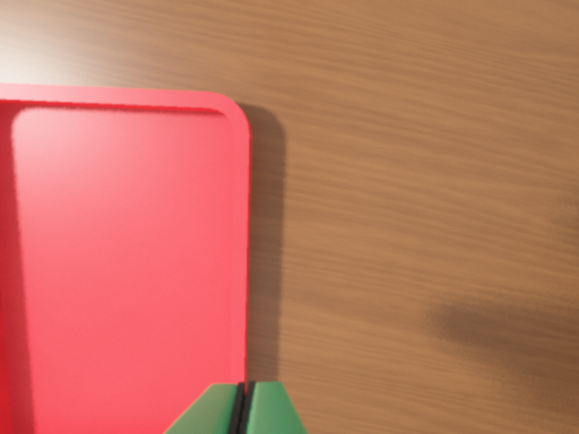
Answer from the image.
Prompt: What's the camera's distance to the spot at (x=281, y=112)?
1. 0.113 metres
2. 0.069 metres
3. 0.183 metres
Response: 3.

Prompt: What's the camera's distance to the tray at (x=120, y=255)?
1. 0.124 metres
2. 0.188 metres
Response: 2.

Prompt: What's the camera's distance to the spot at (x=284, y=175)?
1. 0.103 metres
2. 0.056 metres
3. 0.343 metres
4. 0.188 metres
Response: 4.

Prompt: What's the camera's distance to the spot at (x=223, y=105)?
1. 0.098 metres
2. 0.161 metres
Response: 2.

